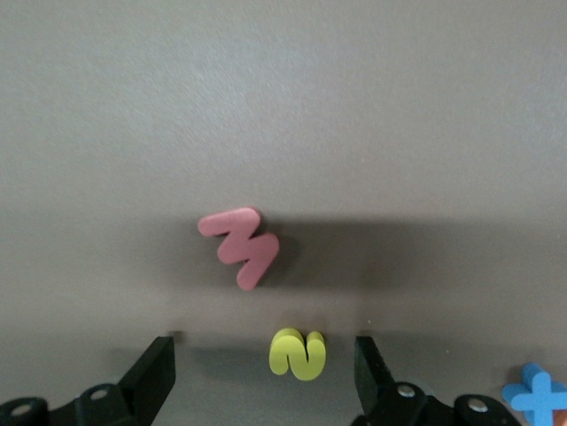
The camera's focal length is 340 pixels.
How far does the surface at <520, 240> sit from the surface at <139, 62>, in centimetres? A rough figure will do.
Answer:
Roughly 18 centimetres.
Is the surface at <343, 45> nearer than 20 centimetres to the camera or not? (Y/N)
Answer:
Y
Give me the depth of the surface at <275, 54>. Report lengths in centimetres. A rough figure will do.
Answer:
The surface at <275, 54> sits about 14 centimetres away.
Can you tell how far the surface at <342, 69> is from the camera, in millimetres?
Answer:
It's 140 millimetres away.
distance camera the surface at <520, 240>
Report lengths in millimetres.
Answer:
Close to 150 millimetres.
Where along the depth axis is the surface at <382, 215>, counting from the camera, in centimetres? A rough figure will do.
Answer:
Somewhere near 15 centimetres.
